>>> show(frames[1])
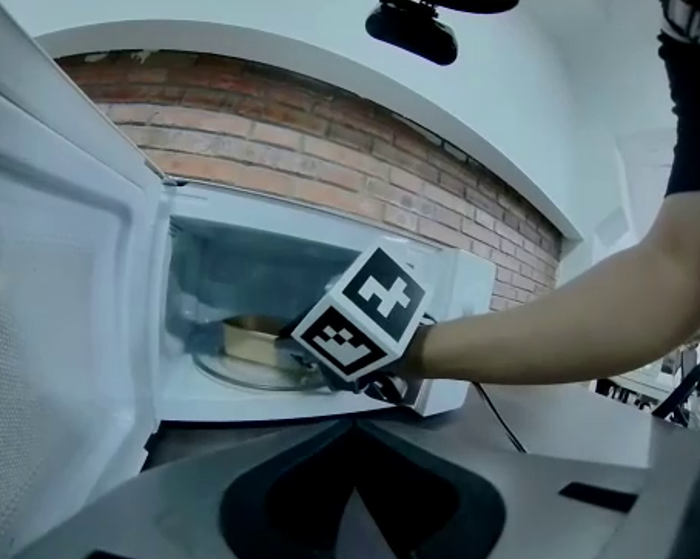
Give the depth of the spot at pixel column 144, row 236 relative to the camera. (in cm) About 14.3 centimetres
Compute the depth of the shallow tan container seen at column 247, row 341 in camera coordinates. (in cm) About 28.8 centimetres
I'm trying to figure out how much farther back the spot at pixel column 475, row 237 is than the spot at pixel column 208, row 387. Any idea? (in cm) About 53.1 centimetres
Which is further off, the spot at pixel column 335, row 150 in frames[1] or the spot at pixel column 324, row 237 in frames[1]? The spot at pixel column 335, row 150 in frames[1]
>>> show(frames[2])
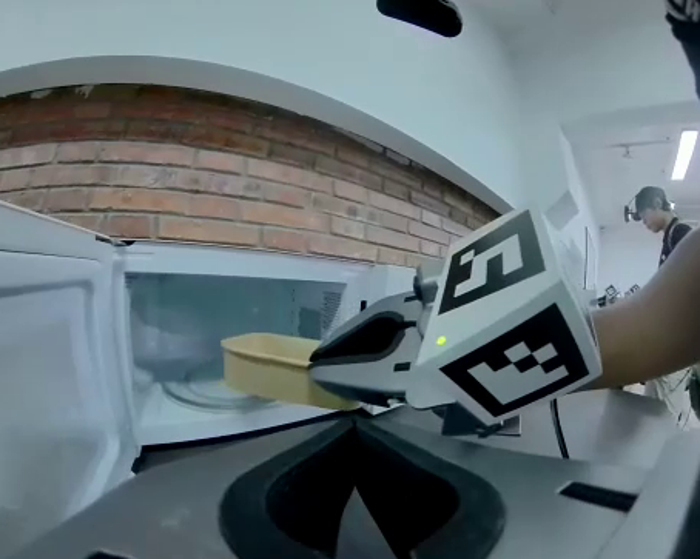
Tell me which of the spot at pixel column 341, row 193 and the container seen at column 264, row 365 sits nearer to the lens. The container seen at column 264, row 365
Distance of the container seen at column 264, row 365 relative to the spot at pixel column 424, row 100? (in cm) About 85.6 centimetres
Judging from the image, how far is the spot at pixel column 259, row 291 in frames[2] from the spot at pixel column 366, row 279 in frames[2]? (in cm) About 27.0 centimetres
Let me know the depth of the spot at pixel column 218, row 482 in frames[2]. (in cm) About 16.7 centimetres
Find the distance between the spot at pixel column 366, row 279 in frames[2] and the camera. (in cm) About 34.4 centimetres
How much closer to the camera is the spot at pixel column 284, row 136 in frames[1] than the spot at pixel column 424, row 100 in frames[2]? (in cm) 15.4 centimetres
